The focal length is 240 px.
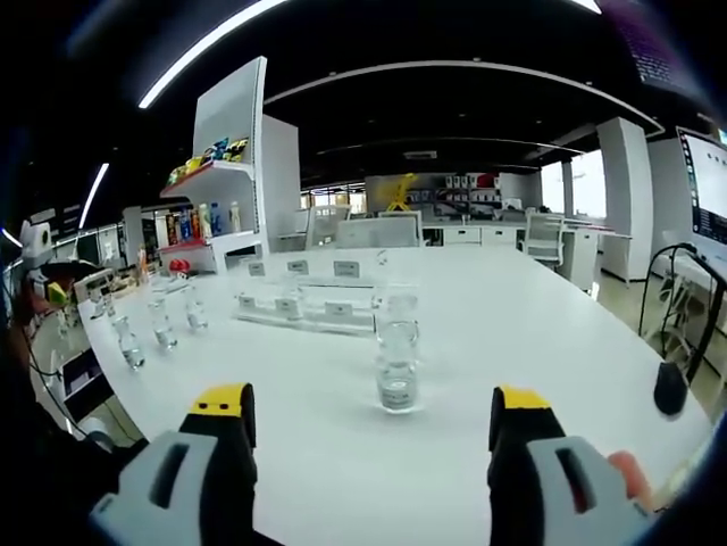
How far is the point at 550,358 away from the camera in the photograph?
0.26m

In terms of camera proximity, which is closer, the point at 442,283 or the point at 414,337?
the point at 414,337

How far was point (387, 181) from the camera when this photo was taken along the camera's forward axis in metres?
5.58

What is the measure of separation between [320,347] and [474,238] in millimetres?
2307

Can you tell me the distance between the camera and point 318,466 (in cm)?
15.6

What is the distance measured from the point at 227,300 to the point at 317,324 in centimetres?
35.3

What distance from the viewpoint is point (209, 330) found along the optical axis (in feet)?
1.36

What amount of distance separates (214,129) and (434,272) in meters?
1.65

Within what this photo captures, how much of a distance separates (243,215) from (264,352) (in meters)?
1.12

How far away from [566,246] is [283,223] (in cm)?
378.5

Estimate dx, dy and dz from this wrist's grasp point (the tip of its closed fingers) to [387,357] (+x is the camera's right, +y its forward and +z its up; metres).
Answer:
(0.002, 0.088, -0.023)

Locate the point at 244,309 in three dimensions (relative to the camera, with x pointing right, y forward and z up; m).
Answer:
(-0.284, 0.472, -0.079)

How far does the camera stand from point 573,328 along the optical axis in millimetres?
313

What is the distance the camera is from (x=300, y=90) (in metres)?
2.38

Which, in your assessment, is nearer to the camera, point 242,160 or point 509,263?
point 509,263

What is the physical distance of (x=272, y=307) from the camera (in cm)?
45.0

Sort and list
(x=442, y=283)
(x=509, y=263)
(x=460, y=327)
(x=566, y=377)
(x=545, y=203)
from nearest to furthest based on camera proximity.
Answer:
(x=566, y=377)
(x=460, y=327)
(x=442, y=283)
(x=509, y=263)
(x=545, y=203)

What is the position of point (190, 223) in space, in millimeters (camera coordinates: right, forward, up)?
(-1014, 1021, 280)

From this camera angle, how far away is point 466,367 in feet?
0.92

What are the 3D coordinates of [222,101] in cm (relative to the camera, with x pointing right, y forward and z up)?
(-103.2, 106.6, 117.3)

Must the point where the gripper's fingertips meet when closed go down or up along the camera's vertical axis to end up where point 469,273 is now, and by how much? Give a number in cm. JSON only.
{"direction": "up", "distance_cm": 5.7}

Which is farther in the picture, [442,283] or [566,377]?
[442,283]

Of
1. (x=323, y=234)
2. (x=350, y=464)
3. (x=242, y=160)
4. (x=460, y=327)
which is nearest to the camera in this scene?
(x=350, y=464)

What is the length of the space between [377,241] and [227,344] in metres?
1.03

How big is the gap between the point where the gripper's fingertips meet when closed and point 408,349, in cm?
9.1

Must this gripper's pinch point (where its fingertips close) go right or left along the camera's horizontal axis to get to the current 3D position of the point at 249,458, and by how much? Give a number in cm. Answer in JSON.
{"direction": "left", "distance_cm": 5.2}

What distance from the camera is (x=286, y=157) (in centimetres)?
331.1
